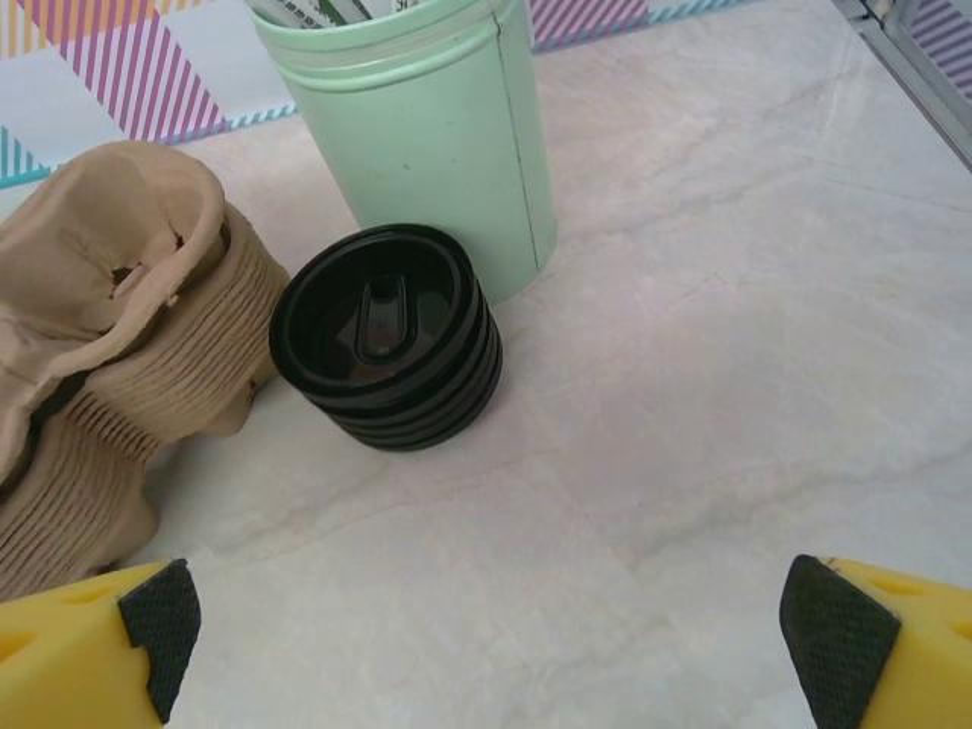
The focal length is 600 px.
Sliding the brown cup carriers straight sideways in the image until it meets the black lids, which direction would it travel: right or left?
Right
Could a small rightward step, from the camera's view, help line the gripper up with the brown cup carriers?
No
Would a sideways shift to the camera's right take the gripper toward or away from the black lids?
Away from
